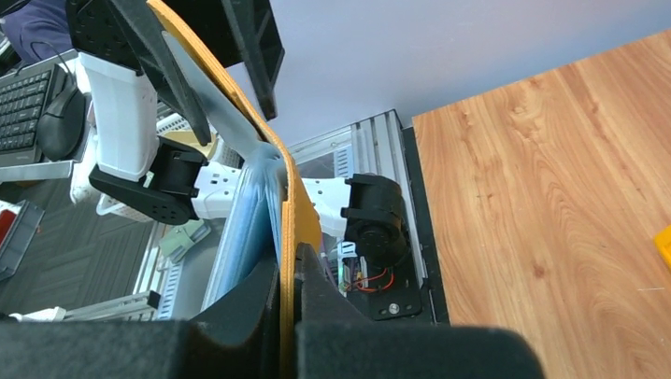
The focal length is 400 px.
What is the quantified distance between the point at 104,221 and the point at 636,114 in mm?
2927

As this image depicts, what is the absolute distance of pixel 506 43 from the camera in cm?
68.2

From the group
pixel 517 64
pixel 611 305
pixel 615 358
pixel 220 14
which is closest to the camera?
pixel 220 14

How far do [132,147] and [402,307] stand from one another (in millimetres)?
386

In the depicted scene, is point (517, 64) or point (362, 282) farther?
point (517, 64)

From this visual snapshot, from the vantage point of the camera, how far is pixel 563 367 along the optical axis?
43.3 cm

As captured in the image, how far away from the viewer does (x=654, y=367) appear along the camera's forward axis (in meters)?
0.404

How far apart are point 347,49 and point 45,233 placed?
10.678ft

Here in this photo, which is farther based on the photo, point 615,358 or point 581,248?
point 581,248

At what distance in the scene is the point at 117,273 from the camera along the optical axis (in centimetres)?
225.4

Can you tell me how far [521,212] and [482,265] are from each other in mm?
92

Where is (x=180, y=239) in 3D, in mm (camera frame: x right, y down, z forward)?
(-311, 100, 784)

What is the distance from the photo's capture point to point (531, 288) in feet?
1.617

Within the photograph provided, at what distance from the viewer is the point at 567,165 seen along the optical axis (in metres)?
0.570

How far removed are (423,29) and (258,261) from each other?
636 mm

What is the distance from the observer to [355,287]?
58.8 centimetres

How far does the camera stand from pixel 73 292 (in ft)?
7.638

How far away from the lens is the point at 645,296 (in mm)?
442

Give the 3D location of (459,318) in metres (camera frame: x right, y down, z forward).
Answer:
(0.153, 0.161, 0.506)

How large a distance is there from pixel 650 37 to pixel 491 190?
343 mm

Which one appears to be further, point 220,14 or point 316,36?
point 316,36

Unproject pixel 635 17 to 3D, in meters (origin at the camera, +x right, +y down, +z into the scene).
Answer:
(0.459, -0.265, 0.651)

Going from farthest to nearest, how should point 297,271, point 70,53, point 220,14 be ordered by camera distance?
point 70,53, point 220,14, point 297,271
